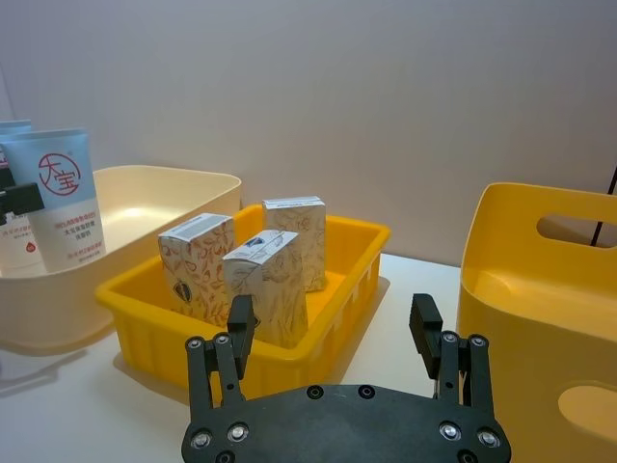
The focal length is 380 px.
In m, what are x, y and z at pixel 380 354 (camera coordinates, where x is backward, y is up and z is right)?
(-0.341, -0.111, 0.063)

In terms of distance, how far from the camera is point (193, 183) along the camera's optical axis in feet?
1.986

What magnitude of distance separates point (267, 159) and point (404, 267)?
0.803ft

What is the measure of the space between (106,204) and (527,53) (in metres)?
0.616

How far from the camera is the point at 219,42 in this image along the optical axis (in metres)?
0.513

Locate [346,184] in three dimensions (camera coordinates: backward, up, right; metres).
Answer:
(-0.516, 0.064, 0.050)

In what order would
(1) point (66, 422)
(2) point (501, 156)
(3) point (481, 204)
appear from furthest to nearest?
(2) point (501, 156), (3) point (481, 204), (1) point (66, 422)

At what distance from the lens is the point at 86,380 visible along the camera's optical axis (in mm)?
301

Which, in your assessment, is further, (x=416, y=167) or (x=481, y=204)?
(x=416, y=167)

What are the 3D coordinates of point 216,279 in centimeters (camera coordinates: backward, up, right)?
(-33.6, -4.2, -8.3)

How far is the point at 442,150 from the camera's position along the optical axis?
453mm

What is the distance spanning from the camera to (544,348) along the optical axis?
0.188 m

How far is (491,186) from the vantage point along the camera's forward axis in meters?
0.420

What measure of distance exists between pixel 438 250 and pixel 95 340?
403 mm

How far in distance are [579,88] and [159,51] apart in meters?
0.539

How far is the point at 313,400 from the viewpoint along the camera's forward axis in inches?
4.53

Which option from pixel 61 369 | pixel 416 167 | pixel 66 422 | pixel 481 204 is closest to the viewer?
pixel 66 422

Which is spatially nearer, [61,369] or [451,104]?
[61,369]

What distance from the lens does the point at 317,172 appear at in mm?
527

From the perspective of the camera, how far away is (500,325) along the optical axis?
19.7cm

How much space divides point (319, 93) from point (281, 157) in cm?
10.6

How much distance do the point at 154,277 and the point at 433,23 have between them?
0.389m
